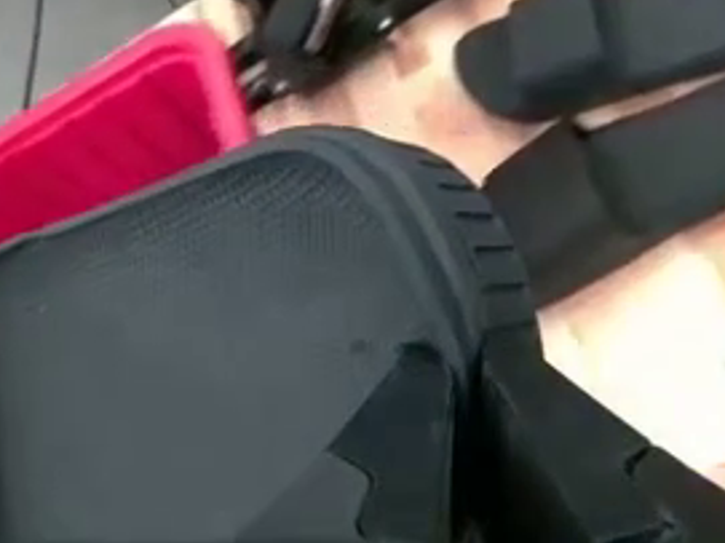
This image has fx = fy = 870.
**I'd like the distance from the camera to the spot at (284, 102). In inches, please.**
The camera is 31.8 in from the spot at (284, 102).

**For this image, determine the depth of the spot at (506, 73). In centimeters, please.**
Close to 65.2 cm.

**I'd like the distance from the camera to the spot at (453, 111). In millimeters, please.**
The depth is 711 mm.

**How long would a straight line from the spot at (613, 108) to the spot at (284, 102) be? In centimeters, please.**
Best guess: 31.4 cm.

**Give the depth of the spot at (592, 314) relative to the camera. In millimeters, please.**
Looks like 582 mm.

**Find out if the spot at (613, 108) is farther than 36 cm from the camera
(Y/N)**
Y

